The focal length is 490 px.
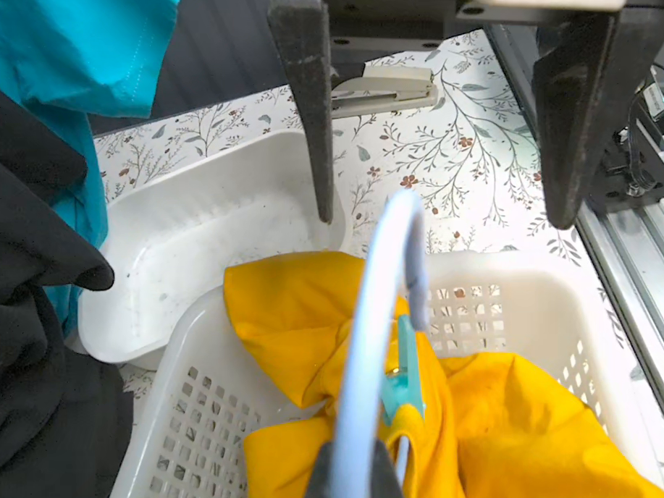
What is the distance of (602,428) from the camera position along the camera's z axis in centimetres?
23.1

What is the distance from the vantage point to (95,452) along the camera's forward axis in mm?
389

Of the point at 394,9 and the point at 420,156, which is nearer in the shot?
the point at 394,9

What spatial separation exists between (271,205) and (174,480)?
0.284 metres

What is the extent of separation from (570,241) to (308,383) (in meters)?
0.246

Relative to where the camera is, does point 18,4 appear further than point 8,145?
No

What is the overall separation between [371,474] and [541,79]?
0.577 feet

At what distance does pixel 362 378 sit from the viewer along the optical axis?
0.080 meters

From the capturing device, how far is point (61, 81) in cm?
31.1

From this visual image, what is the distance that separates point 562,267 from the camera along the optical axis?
0.274 m

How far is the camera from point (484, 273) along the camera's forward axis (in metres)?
0.296

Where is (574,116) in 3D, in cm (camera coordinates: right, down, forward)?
(9.3, -4.8, 17.8)

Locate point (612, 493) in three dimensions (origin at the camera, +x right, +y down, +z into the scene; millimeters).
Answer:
(114, 91, 205)

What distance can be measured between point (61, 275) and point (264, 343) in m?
0.132

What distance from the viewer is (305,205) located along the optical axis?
516 millimetres

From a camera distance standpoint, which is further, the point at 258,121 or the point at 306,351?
the point at 258,121

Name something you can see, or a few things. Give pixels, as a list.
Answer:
- light-blue wire hanger (379,296)

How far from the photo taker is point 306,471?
0.306m
